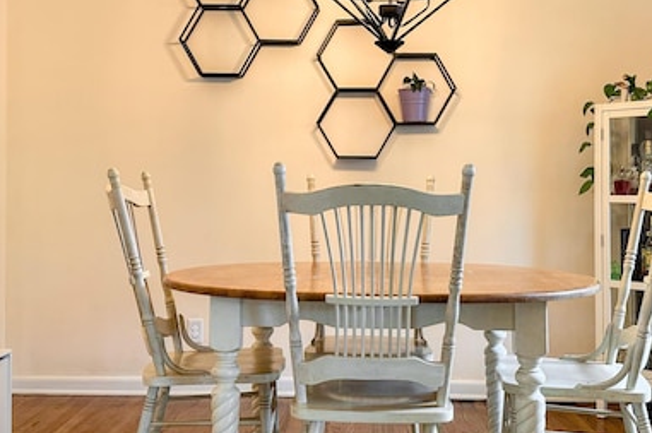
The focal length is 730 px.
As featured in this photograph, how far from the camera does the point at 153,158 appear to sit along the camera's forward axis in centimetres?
366

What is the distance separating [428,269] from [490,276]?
0.25 metres

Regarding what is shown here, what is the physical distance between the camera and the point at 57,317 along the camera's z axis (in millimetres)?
3725

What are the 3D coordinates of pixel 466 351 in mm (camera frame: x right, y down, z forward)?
(692, 666, 3519)

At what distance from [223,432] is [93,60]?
2351 mm

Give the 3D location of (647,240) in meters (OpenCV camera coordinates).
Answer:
(1.40, 0.10, 3.04)

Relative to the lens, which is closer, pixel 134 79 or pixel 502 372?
pixel 502 372

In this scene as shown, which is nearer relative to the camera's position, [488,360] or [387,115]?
[488,360]

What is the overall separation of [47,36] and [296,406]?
2.67m

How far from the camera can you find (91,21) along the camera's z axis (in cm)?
369

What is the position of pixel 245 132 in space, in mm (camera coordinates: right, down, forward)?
(-387, -410, 3609)

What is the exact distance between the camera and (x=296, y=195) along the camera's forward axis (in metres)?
1.69

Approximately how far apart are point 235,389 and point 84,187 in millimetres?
2061

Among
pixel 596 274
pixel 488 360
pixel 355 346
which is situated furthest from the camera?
pixel 596 274

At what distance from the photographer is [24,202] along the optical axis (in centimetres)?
373

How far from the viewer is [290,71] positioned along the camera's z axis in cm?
358

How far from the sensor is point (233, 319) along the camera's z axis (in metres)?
1.94

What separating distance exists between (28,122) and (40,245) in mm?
606

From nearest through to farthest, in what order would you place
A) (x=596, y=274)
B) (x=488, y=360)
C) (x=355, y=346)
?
1. (x=355, y=346)
2. (x=488, y=360)
3. (x=596, y=274)

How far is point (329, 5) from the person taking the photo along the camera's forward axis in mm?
3551

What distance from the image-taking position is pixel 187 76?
3.64 m

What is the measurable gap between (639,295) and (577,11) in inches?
55.6

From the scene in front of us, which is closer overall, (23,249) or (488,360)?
(488,360)
